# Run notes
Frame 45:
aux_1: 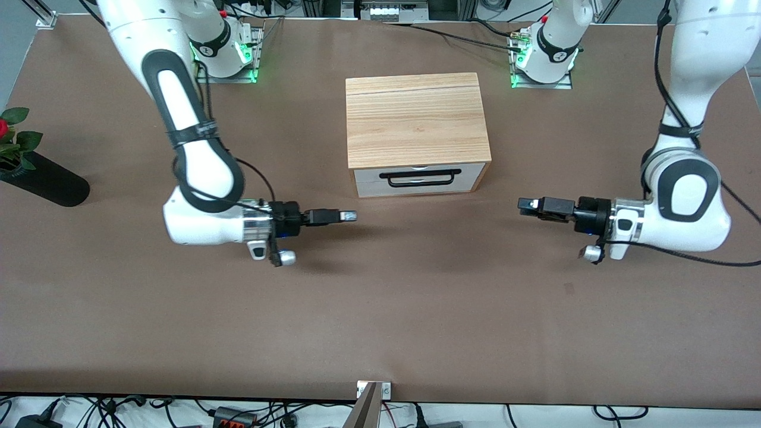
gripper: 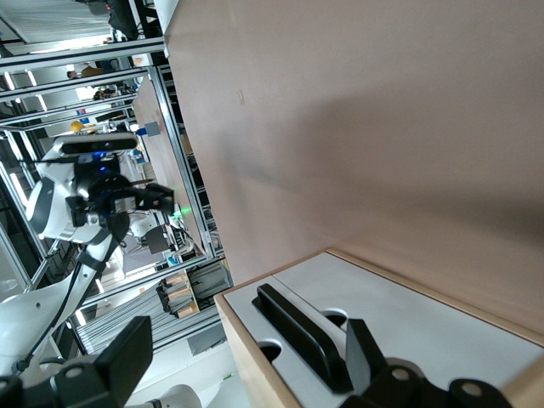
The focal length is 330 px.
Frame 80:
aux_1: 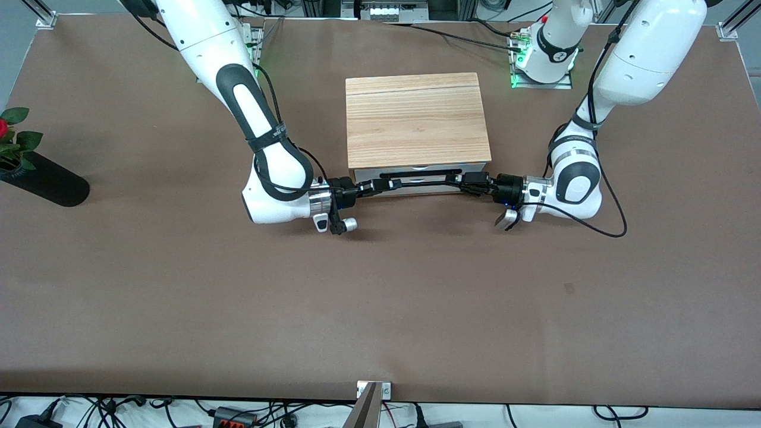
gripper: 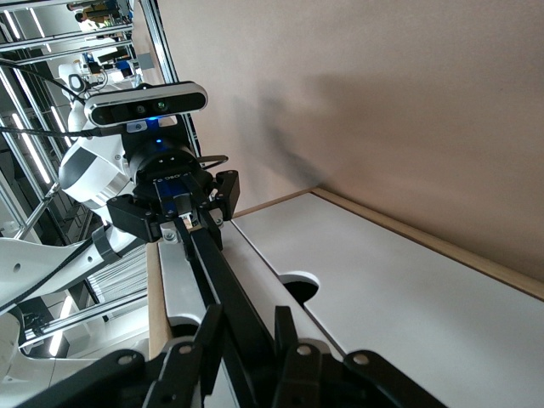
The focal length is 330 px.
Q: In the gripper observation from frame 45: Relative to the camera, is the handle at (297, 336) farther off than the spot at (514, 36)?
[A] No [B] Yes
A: B
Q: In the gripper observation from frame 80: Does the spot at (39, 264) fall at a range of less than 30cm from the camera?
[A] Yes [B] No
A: B
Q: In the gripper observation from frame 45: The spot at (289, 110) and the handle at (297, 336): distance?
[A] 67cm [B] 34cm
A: B
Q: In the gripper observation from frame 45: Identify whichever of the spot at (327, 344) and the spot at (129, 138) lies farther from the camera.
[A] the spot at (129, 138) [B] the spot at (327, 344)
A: A
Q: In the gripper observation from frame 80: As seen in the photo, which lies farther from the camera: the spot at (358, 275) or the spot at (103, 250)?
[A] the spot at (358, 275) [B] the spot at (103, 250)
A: B
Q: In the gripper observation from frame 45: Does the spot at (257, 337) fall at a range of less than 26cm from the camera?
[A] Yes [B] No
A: B
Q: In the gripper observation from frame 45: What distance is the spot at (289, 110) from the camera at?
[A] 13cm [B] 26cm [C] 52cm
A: C
